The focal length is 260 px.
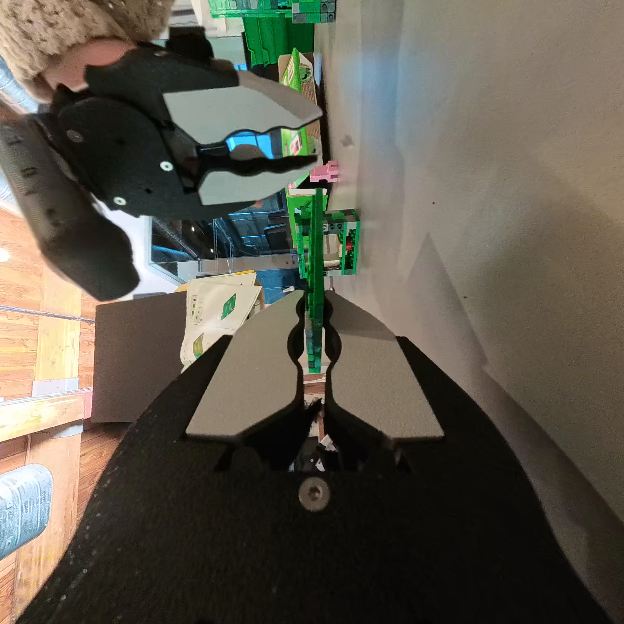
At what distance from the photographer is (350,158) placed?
0.928 feet

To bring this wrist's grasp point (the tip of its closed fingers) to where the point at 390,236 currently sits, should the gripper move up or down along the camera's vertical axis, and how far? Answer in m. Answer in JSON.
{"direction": "up", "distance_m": 0.043}

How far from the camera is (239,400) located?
0.235 ft

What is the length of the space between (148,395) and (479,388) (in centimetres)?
67.2

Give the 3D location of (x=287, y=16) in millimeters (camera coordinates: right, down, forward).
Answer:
(-30, -357, 316)

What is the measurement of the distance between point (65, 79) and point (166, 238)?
15.231ft

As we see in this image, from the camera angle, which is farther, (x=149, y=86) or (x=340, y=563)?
(x=149, y=86)

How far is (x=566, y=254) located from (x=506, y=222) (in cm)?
2.2

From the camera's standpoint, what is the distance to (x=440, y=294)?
0.121 m

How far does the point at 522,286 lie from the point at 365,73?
0.223 m

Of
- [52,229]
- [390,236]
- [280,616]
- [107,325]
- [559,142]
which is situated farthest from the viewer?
[107,325]

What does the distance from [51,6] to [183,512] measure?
246mm

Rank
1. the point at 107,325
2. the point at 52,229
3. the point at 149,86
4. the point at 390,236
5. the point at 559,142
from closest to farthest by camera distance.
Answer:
the point at 559,142
the point at 52,229
the point at 149,86
the point at 390,236
the point at 107,325

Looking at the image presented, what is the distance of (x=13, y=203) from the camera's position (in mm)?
1946

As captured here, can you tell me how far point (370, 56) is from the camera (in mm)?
192

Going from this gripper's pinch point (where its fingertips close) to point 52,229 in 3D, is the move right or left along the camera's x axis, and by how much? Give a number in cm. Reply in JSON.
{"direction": "left", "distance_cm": 10.4}

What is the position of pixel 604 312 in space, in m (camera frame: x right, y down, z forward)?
(0.062, 0.000, 0.056)

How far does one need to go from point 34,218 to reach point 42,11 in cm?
12.7

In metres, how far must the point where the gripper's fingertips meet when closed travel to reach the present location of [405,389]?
0.080

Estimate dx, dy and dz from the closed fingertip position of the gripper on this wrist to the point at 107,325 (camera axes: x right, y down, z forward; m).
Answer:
(-0.507, 0.043, 0.504)

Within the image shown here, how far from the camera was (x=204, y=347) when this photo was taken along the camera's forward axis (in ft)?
1.706

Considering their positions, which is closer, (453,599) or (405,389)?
(453,599)

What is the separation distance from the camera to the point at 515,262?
78 millimetres

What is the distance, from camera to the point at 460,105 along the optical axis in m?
0.097

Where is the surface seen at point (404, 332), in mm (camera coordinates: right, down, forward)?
(59, 13, 169)

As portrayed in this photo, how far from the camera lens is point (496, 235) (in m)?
0.084

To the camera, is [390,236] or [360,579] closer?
[360,579]
